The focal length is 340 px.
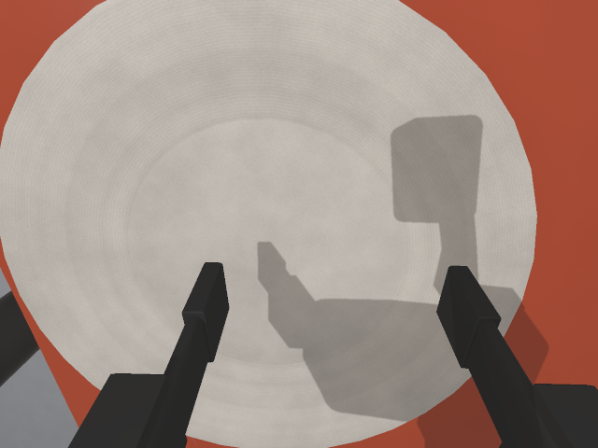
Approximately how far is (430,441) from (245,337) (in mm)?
163

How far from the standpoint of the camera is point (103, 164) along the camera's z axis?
16.8 cm

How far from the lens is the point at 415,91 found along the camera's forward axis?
143mm

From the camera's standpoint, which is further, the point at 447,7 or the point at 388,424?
the point at 388,424

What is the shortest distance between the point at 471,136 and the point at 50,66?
0.181 meters

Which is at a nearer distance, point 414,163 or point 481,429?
point 414,163

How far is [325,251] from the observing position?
18.8cm

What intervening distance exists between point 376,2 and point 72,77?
0.421ft

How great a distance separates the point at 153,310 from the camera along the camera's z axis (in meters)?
0.208

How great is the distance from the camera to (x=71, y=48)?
0.137 metres

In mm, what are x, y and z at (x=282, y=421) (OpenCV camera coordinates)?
(-11, 132, 224)

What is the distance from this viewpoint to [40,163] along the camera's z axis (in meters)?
0.160

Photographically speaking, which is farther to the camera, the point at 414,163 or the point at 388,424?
the point at 388,424

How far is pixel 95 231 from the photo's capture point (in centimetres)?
18.3

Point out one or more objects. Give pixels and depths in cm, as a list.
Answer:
- plate (274,189): 17.5 cm

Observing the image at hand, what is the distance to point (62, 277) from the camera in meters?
0.188

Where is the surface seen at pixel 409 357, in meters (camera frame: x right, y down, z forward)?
(0.067, 0.081, 0.203)

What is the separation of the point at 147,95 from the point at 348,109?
92mm
